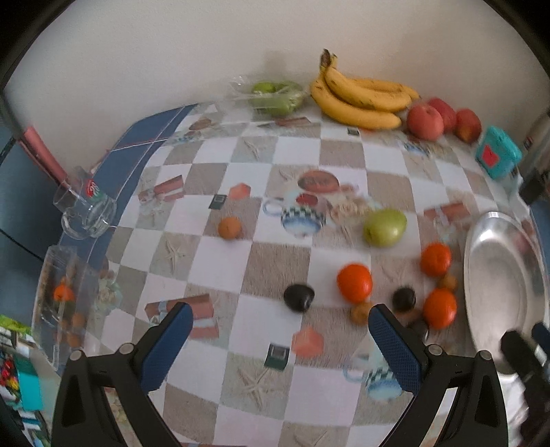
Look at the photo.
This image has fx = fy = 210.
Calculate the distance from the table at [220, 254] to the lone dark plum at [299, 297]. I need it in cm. 10.7 cm
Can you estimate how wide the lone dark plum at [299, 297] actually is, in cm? 2.8 cm
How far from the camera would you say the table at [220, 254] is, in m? 0.238 m
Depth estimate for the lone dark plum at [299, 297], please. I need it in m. 0.186 m
